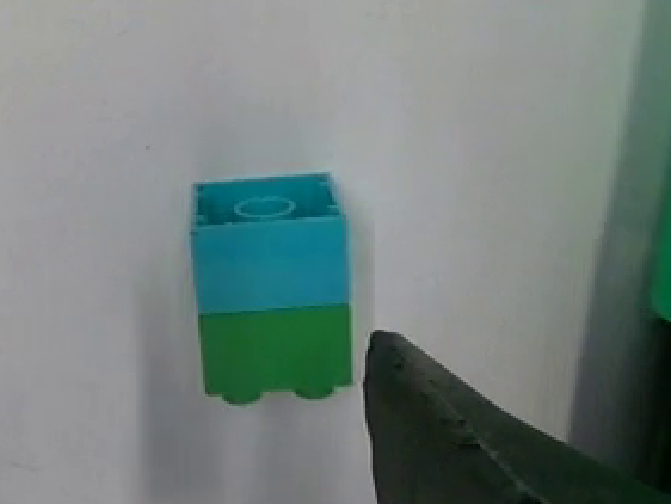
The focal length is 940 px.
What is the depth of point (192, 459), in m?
0.24
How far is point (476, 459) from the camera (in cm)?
9.1
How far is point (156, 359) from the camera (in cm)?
23.2
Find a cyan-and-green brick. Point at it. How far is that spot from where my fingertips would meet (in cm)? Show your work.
Where the fingertips would meet: pixel (169, 350), depth ~ 14.9 cm
Cyan-and-green brick: pixel (266, 237), depth ~ 18.8 cm
Ahead = object depth - fingertip depth = 18.8 - 14.9 = 3.9 cm
Right of the fingertips ~ 1.8 cm
Down from the fingertips ~ -1.8 cm
Straight-line distance = sqrt(ahead**2 + right**2 + down**2) = sqrt(3.9**2 + 1.8**2 + (-1.8)**2) = 4.7 cm
